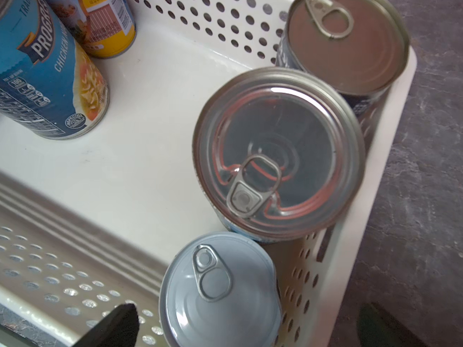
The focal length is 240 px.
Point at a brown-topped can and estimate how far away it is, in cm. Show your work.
Location: (346, 37)
Edges: (293, 1), (392, 82)
Apparent size = √((392 − 293)² + (82 − 1)²) = 128 px
Actual size ≈ 7.5 cm
Distance = focal length × actual size ÷ apparent size = 240 × 7.5 ÷ 128 = 14.1 cm
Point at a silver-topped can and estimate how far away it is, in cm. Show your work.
Location: (277, 143)
Edges: (245, 73), (312, 231)
Apparent size = √((312 − 245)² + (231 − 73)²) = 172 px
Actual size ≈ 8.4 cm
Distance = focal length × actual size ÷ apparent size = 240 × 8.4 ÷ 172 = 11.7 cm
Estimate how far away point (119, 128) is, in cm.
23.9
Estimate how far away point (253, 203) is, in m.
0.116
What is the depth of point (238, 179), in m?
0.118
